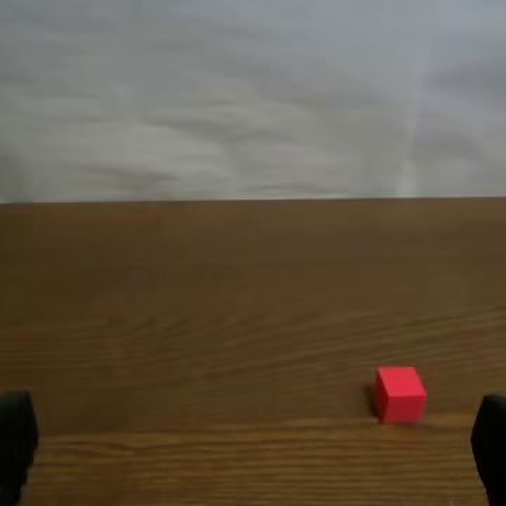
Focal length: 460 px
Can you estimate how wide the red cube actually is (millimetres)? 33 mm
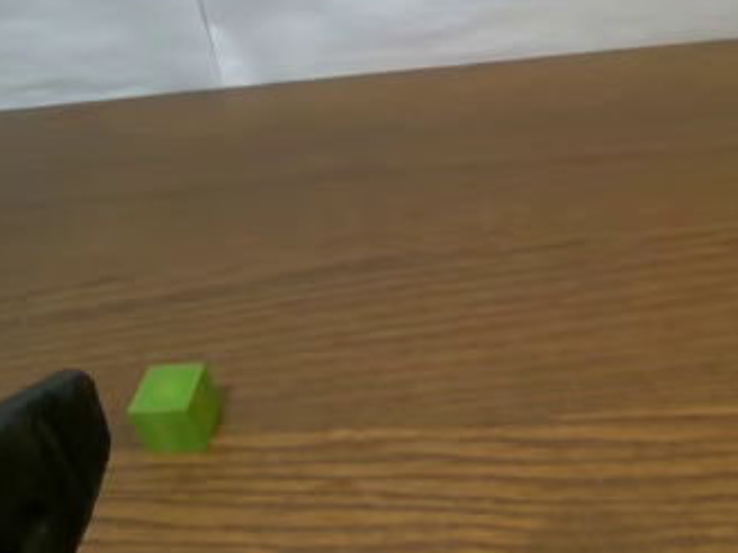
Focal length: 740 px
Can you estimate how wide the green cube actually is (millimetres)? 38 mm
